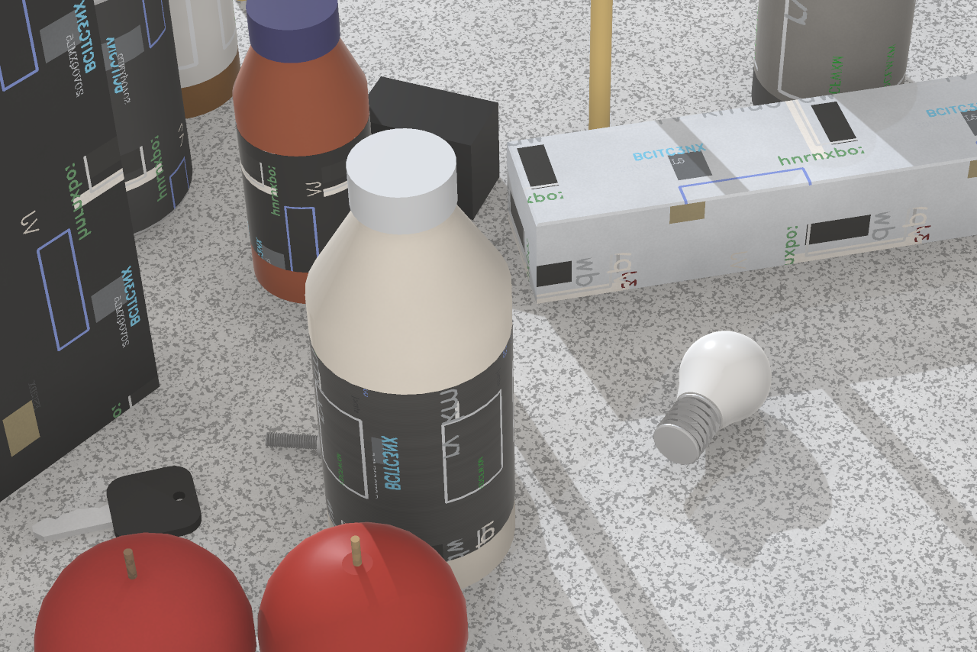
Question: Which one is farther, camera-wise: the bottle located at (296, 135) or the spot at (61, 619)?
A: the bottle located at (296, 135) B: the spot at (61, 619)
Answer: A: the bottle located at (296, 135)

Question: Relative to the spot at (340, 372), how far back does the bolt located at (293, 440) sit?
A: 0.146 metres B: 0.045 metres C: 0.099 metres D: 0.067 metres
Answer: C: 0.099 metres

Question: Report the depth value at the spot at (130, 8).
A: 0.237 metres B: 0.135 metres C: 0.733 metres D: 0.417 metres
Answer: C: 0.733 metres

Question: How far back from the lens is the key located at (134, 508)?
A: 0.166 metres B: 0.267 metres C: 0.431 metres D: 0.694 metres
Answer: D: 0.694 metres

